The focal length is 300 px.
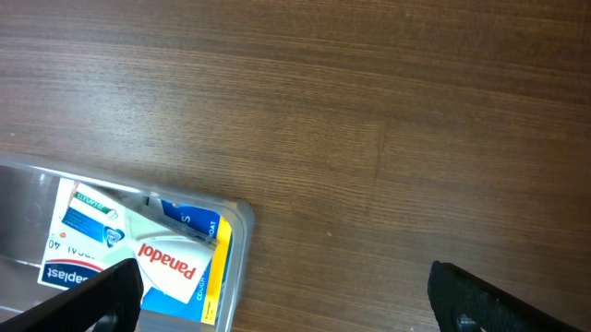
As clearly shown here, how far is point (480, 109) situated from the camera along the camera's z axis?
277 millimetres

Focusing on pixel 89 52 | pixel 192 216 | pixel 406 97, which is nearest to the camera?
pixel 192 216

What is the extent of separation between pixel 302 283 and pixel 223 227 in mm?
96

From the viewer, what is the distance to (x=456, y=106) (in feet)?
0.914

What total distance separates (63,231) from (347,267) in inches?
9.58

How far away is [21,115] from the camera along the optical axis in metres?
0.312

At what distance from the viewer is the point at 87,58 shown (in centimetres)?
30.7

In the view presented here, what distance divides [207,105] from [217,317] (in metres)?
0.200

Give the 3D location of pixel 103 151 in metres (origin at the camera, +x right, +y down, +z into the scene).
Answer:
(-0.193, -0.014, 0.304)

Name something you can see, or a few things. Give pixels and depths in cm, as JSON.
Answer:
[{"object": "white Panadol box", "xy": [167, 266], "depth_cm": 23.5}]

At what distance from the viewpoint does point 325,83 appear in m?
0.288

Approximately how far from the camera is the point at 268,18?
0.293 m

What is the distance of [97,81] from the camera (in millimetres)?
306

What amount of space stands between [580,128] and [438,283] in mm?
291

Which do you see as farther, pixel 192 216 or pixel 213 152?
pixel 213 152

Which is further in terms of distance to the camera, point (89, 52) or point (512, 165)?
point (89, 52)

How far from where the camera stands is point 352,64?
28.6 centimetres

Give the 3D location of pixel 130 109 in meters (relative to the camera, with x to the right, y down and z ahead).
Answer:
(-0.165, -0.057, 0.303)
